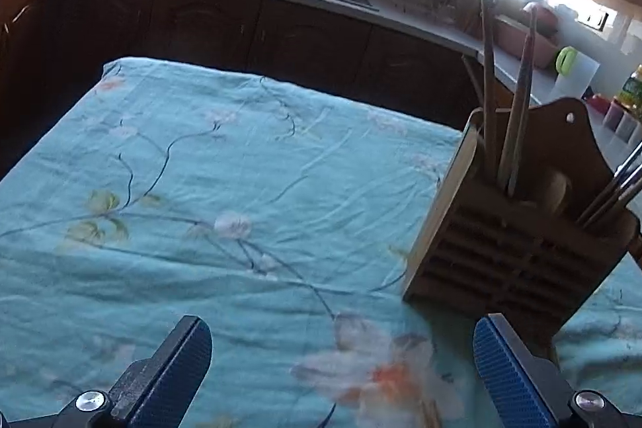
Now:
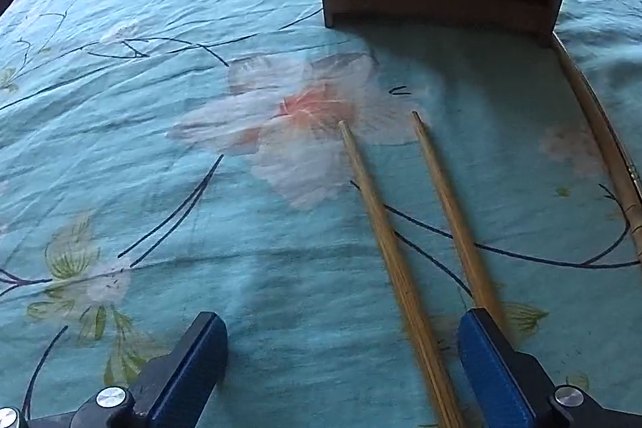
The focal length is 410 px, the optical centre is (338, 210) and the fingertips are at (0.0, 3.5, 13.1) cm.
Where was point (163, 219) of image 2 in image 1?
out of view
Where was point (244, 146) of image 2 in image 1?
[350, 401]
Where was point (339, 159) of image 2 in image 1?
[411, 427]
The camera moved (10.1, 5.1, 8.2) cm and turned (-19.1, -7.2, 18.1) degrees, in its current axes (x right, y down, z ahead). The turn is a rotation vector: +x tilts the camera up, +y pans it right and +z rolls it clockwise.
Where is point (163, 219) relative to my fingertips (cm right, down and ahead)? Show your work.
Match in image 1: out of view, so can't triangulate
Depth: about 14.7 cm
Right of the camera: about -6.7 cm
Down from the camera: about 0.3 cm
Offset = (right, down, depth) - fingertips = (-6.7, 0.3, 14.7) - (0.0, 3.5, 13.1) = (-6.7, -3.2, 1.6) cm
Would the fingertips close on that exact spot? no
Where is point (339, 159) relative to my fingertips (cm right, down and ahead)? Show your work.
Match in image 1: (411, 427)
Lens distortion: too large to triangulate
Depth: about 16.2 cm
Right of the camera = (x - centre x) * depth / focal length = (339 - 338) * 16.2 / 410 = 0.0 cm
Down from the camera = (y - centre y) * depth / focal length = (159 - 210) * 16.2 / 410 = -2.0 cm
Offset = (right, down, depth) - fingertips = (0.0, -2.0, 16.2) - (0.0, 3.5, 13.1) = (0.0, -5.5, 3.1) cm
Would the fingertips close on that exact spot? no
